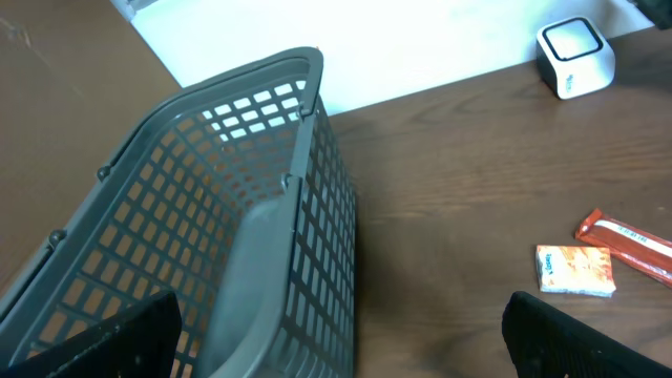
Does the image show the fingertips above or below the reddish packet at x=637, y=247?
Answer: Below
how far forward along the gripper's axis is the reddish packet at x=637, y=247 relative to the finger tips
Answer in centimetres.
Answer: Around 25 cm
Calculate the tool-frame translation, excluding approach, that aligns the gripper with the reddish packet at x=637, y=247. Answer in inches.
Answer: 13 in right and 6 in down
